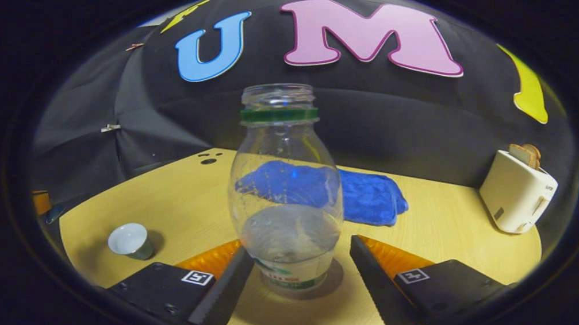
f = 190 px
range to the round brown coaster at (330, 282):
0.166m
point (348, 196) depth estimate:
0.307m
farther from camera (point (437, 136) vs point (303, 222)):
Point (437, 136)
